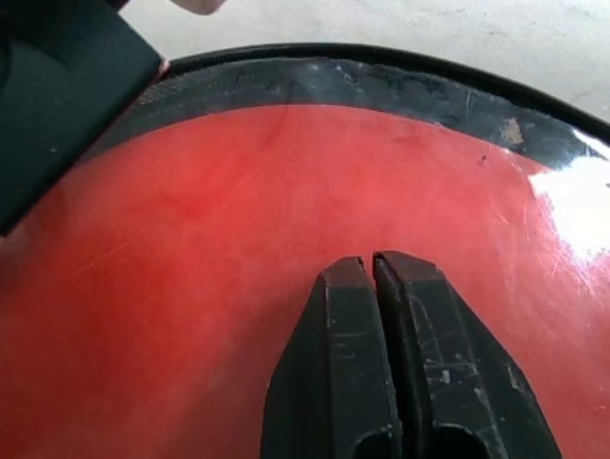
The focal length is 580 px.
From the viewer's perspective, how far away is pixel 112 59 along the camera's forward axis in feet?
0.234

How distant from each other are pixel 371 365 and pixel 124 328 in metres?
0.056

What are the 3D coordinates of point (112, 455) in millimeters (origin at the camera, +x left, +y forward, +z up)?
(31, 94, -36)

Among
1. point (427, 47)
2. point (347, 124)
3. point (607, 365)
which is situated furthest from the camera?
point (427, 47)

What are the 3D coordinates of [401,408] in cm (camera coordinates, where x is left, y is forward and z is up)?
(-1.1, 6.7, -2.1)

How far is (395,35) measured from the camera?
208mm

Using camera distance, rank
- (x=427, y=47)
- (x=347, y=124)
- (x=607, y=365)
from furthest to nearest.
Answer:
1. (x=427, y=47)
2. (x=347, y=124)
3. (x=607, y=365)

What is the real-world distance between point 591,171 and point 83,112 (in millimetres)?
110

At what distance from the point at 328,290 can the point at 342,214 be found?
37 mm

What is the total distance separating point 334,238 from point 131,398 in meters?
0.048

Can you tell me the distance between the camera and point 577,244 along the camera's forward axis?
118 millimetres

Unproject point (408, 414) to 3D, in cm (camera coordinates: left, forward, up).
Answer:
(-1.2, 6.5, -2.1)

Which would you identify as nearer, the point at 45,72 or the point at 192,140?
the point at 45,72

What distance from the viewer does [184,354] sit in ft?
0.336

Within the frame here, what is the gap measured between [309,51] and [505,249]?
0.069m

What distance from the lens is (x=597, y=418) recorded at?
0.317ft

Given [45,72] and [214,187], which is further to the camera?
[214,187]

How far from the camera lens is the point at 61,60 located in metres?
0.070

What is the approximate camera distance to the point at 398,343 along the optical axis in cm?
7.4

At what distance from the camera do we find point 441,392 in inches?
2.54

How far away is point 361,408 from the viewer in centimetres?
6.2

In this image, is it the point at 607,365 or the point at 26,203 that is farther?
the point at 607,365

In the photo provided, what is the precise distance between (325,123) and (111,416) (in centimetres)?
7.7
